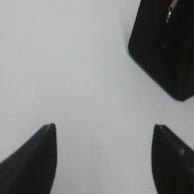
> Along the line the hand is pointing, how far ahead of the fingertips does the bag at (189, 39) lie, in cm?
roughly 23.6 centimetres
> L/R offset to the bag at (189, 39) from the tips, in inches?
4.7 inches right
